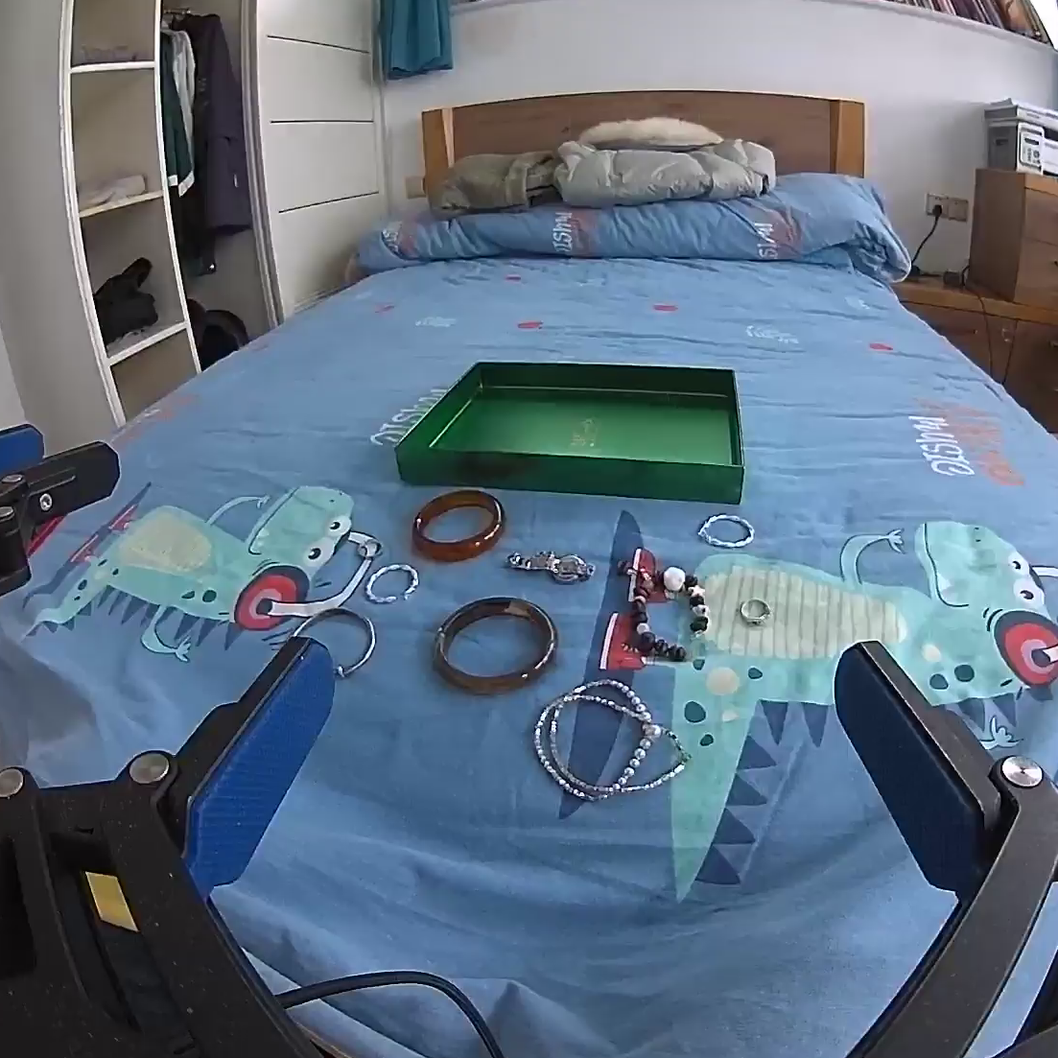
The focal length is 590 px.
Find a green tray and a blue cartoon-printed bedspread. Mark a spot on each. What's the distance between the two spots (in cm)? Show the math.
Green tray: at (621, 431), depth ≈ 58.2 cm
Blue cartoon-printed bedspread: at (749, 906), depth ≈ 21.3 cm
Difference in the image plane ≈ 24.5 cm
Depth difference = 58.2 − 21.3 = 36.9 cm
Total distance = √(difference in the image plane² + depth difference²) = √(24.5² + 36.9²) = 44.3 cm
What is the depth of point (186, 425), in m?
0.700
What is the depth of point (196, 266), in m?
1.387
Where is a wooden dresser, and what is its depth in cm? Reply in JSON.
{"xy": [1026, 348], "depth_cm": 147.8}
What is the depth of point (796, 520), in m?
0.444
